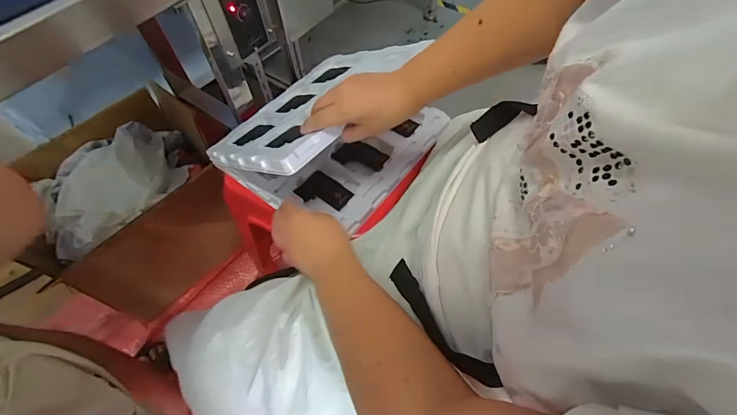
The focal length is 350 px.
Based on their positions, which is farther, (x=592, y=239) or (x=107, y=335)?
(x=107, y=335)

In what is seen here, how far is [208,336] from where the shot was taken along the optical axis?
36.7 cm

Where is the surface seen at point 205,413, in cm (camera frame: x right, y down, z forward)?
(-16.3, 20.5, 35.4)

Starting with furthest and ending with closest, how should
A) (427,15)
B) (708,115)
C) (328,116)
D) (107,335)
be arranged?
(427,15)
(107,335)
(328,116)
(708,115)

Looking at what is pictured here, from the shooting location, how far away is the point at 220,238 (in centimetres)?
90.4

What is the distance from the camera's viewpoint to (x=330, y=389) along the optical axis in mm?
316

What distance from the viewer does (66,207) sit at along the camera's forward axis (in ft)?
2.38

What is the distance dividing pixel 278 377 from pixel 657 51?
34.6cm

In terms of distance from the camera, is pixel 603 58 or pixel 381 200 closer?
pixel 603 58

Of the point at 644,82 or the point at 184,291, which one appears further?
the point at 184,291

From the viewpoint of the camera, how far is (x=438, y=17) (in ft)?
5.55

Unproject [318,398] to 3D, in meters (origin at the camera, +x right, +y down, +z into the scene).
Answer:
(-0.044, 0.171, 0.318)

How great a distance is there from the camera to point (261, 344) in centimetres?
33.9

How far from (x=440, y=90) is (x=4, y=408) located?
0.51 metres

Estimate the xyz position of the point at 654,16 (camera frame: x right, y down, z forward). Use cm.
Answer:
(13.0, -8.7, 16.1)

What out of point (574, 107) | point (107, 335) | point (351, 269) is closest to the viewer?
point (574, 107)

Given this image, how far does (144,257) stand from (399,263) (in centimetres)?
68.3

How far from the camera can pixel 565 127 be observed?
17.2 cm

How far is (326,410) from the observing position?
31.7 centimetres

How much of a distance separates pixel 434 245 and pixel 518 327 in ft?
0.49

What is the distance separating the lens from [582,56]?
7.45 inches

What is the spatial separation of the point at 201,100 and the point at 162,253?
36.0 centimetres

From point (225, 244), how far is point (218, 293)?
148 mm
